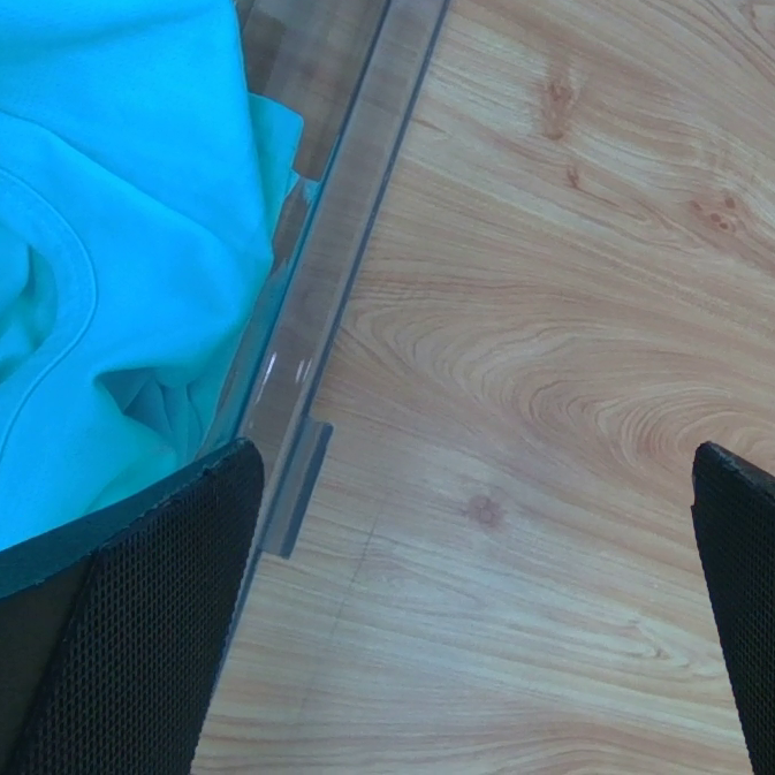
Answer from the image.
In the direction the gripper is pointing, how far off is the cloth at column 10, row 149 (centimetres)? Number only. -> 8.8
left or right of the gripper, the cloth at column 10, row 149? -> left
